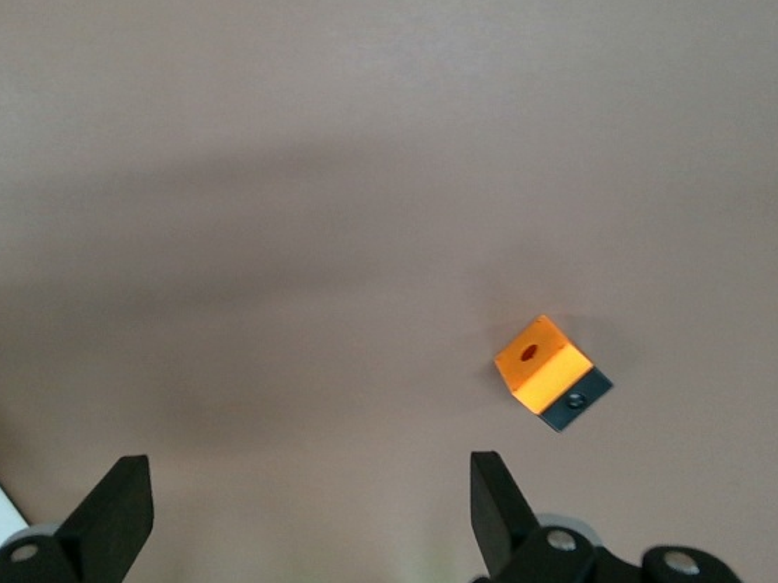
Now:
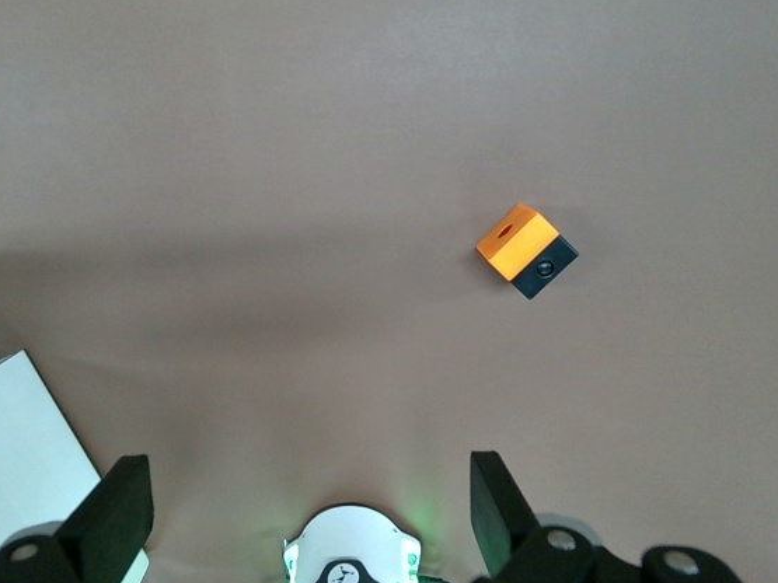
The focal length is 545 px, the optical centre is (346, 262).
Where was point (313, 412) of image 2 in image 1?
[318, 530]
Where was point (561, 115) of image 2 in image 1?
[589, 219]
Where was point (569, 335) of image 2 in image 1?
[595, 445]
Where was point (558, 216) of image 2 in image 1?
[584, 325]
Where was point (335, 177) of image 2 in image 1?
[336, 291]
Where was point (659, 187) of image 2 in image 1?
[696, 291]
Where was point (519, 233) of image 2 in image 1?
[547, 365]
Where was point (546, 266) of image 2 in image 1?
[576, 398]
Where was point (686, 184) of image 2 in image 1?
[725, 287]
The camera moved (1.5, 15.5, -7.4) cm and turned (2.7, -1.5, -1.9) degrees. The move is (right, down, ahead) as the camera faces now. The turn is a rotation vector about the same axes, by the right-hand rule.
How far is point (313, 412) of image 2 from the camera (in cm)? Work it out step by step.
Same point in image 1: (318, 530)
Lens distortion: small
Corrected for the turn = (318, 530) rotated by (-2.7, 1.5, 1.9) degrees = (322, 561)
Shift in y = 561 − 412 = 149 px
Pixels from centre = 561 − 262 = 299 px
Depth = (focal length × move down − pixels from centre × move ahead) ÷ shift = (545 × 15.5 − 299 × (-7.4)) ÷ 149 = (8447.5 − (-2212.6)) ÷ 149 = 10660.1 ÷ 149 = 71.5 cm
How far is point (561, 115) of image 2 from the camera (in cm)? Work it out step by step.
Same point in image 1: (589, 219)
Lens distortion: small
Corrected for the turn = (589, 219) rotated by (-2.7, 1.5, 1.9) degrees = (607, 253)
Shift in y = 253 − 115 = 138 px
Pixels from centre = 253 − 262 = -9 px
Depth = (focal length × move down − pixels from centre × move ahead) ÷ shift = (545 × 15.5 − (-9) × (-7.4)) ÷ 138 = (8447.5 − 66.6) ÷ 138 = 8380.9 ÷ 138 = 60.7 cm
